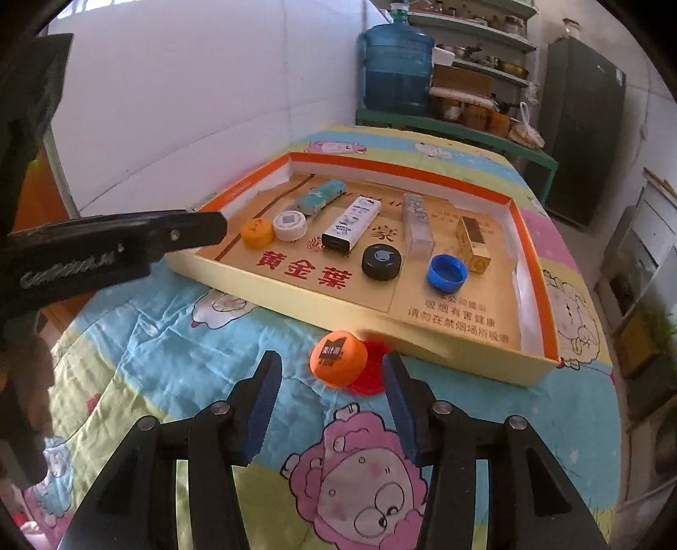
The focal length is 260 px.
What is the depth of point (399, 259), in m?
0.19
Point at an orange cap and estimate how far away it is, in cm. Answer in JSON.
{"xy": [337, 358], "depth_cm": 12.7}
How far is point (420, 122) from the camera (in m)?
0.77
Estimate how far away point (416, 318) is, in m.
0.17
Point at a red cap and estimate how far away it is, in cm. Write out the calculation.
Pixel: (372, 367)
Opposite edges: (364, 396), (375, 340)
Size in the image = √((375 - 364)² + (396 - 340)²) = 57 px
Physical size ≈ 3.1 cm
Depth = focal length × physical size / size in the image = 260 × 3.1 / 57 = 14.1 cm
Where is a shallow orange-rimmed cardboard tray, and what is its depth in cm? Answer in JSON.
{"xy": [406, 171], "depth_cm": 28.5}
